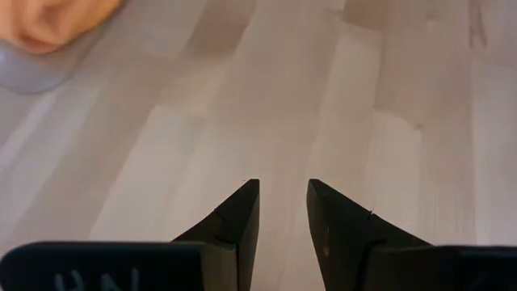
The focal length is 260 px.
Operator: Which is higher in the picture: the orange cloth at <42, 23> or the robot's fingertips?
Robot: The orange cloth at <42, 23>.
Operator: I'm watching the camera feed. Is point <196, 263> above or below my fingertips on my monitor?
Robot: Below.
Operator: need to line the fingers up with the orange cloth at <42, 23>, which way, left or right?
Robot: Left.
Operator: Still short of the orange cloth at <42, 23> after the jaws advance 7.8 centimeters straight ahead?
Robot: Yep.
